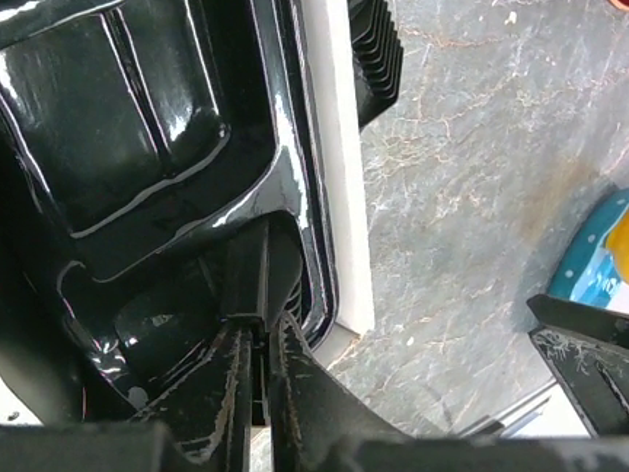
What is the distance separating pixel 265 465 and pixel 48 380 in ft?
0.707

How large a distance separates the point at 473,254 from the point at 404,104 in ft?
0.553

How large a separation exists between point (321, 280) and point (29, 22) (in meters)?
0.107

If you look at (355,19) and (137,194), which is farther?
(355,19)

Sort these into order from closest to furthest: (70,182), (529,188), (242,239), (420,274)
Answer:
(70,182) → (242,239) → (420,274) → (529,188)

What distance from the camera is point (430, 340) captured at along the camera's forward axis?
41.1cm

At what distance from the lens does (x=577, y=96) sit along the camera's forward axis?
1.359 feet

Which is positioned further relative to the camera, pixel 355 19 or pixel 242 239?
pixel 355 19

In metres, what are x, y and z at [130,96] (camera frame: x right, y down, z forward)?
(-0.038, -0.029, 0.115)

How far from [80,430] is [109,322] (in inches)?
3.83

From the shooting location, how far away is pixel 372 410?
8.3 cm

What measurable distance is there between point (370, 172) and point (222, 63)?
0.148 metres

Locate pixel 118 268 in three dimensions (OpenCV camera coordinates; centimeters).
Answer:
(-4.3, 0.7, 12.2)

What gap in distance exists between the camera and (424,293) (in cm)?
36.8

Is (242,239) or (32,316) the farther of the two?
(242,239)

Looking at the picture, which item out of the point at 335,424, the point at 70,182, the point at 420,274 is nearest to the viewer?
the point at 335,424

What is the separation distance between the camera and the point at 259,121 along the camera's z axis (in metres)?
0.134

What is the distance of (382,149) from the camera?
26.6 cm

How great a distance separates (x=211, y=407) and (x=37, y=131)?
6.1 cm

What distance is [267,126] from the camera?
5.26 inches

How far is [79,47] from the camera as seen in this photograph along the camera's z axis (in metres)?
0.103

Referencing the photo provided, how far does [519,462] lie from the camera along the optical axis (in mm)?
33

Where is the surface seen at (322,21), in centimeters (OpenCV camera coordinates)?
(0.2, -4.5, 12.1)
